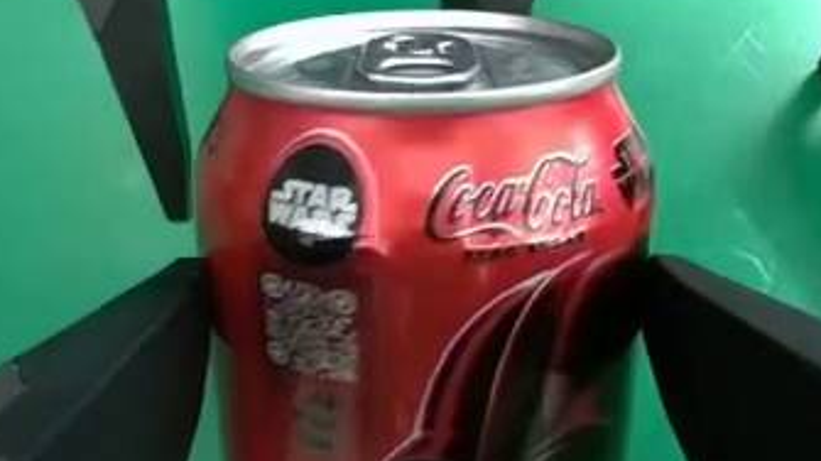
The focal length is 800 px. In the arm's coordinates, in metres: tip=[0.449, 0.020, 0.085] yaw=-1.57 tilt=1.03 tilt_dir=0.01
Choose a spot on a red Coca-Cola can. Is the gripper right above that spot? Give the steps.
Red Coca-Cola can: pixel (425, 293)
Spot straight below the gripper: (447, 299)
Offset right in the picture ≈ -0.004 m
Offset up in the picture ≈ -0.012 m
Picture right, in the arm's axes = (cos(yaw), sin(yaw)) = (cos(-1.57), sin(-1.57)) = (0.001, -1.000)
Picture up, in the arm's axes = (-sin(yaw), cos(yaw)) = (1.000, 0.001)
Move = offset right × picture right + offset up × picture up = -0.004 × (0.001, -1.000) + (-0.012) × (1.000, 0.001) = (-0.012, 0.004) m
Goal = tip + move = (0.449, 0.020) + (-0.012, 0.004) = (0.437, 0.024) m
Distance to move = √((-0.012)² + 0.004²) = 0.013 m
Lined up (within 0.02 m)? 0.013 < 0.02, so yes
